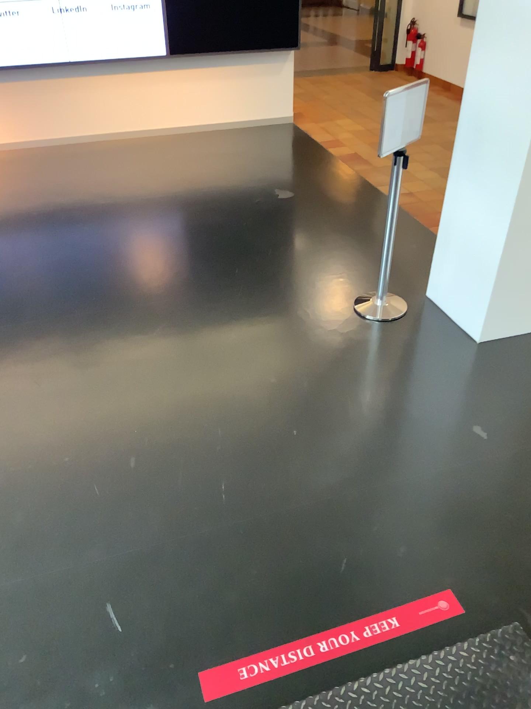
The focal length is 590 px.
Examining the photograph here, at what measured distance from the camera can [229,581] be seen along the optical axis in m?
2.30

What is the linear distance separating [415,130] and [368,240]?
5.10ft

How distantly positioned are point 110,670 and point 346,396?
175 cm

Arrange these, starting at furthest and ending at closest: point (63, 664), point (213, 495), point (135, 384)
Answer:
1. point (135, 384)
2. point (213, 495)
3. point (63, 664)

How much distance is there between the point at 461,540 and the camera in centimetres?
245

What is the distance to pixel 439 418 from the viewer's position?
3055mm

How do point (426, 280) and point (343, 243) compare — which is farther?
point (343, 243)

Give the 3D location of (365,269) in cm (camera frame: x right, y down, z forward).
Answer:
(75, -58, 439)

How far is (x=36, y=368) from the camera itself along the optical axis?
11.2 feet

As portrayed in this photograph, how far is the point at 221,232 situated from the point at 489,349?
8.05 feet

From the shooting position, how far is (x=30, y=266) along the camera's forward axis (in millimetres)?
4469

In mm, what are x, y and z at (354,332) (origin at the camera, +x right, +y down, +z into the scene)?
(565, -91, 3701)

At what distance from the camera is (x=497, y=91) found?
117 inches

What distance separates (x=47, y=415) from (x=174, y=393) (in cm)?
67

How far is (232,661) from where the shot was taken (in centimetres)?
204

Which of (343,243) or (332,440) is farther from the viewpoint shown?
(343,243)

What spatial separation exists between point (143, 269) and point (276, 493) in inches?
93.6

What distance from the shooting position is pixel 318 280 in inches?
167

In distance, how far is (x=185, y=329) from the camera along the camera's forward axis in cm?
374

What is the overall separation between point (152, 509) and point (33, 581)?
0.54 m

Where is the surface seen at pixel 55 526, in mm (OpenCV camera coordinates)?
(-892, 765, 2506)

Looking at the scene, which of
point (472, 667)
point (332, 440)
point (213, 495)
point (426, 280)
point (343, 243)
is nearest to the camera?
point (472, 667)

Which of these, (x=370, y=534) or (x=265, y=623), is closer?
(x=265, y=623)
